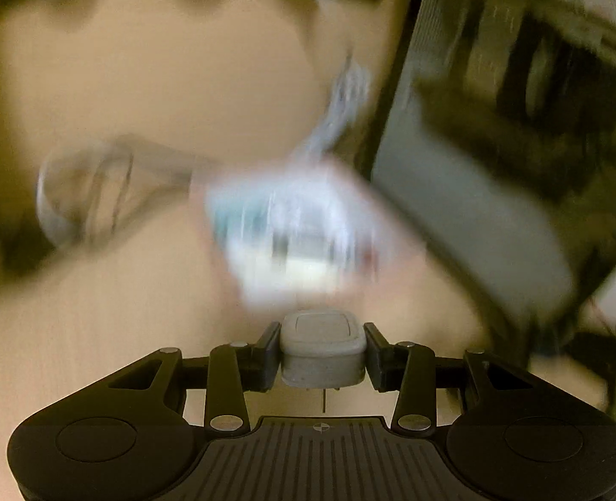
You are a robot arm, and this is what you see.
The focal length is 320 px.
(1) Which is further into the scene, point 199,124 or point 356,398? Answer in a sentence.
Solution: For point 199,124 versus point 356,398, the deeper object is point 199,124.
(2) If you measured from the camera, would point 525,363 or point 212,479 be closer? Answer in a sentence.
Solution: Weighing point 525,363 against point 212,479 for camera distance, the nearer is point 212,479.
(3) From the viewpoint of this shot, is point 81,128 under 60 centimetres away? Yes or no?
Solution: yes
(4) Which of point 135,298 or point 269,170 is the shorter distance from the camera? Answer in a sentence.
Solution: Of point 135,298 and point 269,170, the lower depth value goes to point 135,298.
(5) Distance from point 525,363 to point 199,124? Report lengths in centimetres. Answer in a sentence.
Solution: distance from point 199,124 to point 525,363 is roughly 49.9 centimetres
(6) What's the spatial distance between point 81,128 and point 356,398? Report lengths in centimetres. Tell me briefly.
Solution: Straight-line distance, point 81,128 to point 356,398: 41.7 centimetres.
